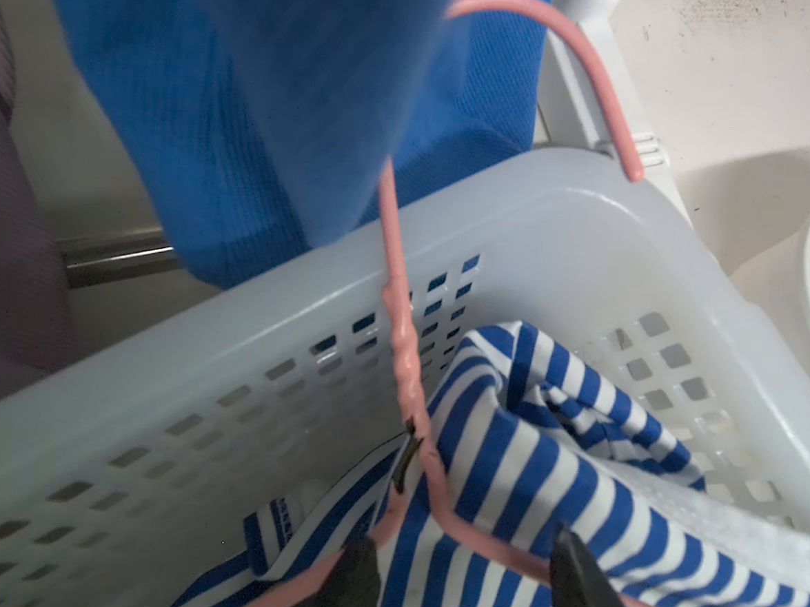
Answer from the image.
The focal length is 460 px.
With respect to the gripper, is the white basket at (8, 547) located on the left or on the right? Left
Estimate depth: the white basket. 0.094 meters
